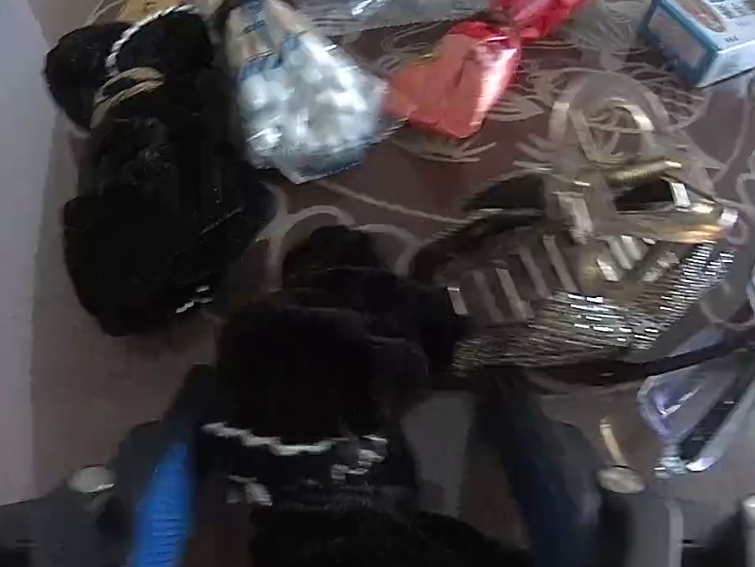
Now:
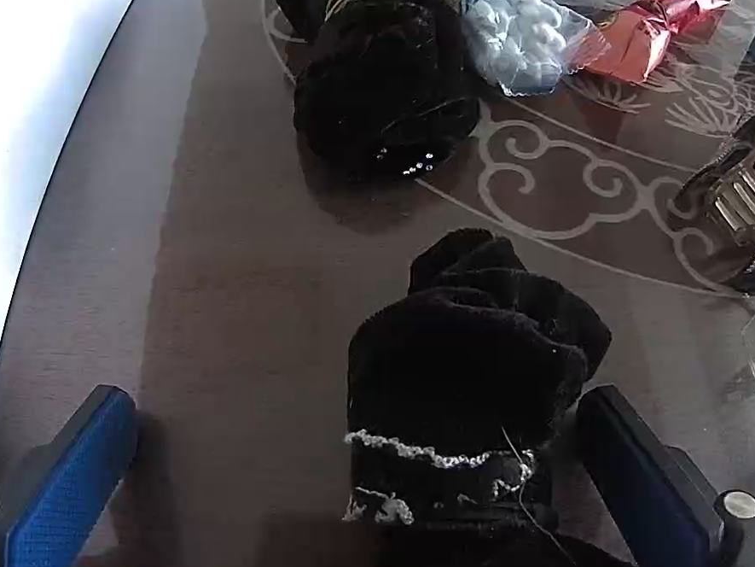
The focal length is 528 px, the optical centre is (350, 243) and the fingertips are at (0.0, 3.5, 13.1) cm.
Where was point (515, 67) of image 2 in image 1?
[304, 149]
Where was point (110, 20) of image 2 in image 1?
out of view
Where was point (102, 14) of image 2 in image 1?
out of view
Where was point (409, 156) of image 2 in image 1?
[182, 293]
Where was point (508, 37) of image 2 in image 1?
[287, 117]
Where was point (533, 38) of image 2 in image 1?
[320, 110]
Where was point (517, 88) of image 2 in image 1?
[311, 171]
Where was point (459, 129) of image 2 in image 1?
[230, 252]
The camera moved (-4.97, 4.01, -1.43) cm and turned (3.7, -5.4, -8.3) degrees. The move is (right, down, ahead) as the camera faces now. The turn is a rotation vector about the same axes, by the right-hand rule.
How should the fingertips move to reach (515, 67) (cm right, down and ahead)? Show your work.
Match in image 1: (304, 149)
Lens distortion: too large to triangulate
Depth ≈ 15.5 cm
Right of the camera ≈ 5.2 cm
Down from the camera ≈ -5.6 cm
Offset = (right, down, depth) - fingertips = (5.2, -5.6, 15.5) - (0.0, 3.5, 13.1) = (5.2, -9.1, 2.4) cm
Between the fingers? no
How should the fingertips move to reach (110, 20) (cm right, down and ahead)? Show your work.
Match in image 1: out of view, so can't triangulate
Depth ≈ 19.8 cm
Right of the camera ≈ -10.5 cm
Down from the camera ≈ -9.7 cm
Offset = (right, down, depth) - fingertips = (-10.5, -9.7, 19.8) - (0.0, 3.5, 13.1) = (-10.5, -13.2, 6.7) cm
Between the fingers? no
